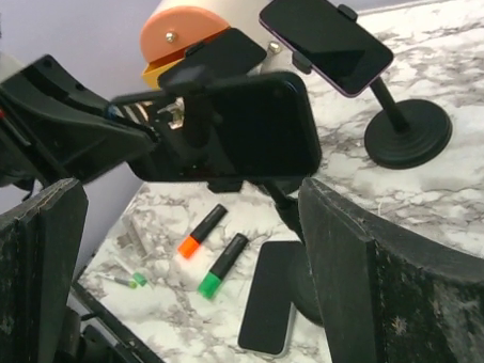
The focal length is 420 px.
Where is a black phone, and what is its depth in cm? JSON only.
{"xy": [235, 127], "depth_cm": 26.6}
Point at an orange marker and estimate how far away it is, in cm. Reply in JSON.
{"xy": [192, 242], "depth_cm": 68.7}
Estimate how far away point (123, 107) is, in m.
0.301
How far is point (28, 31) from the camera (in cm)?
82.0
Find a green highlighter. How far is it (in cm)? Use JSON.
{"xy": [225, 261], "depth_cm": 61.7}
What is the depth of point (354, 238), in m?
0.093
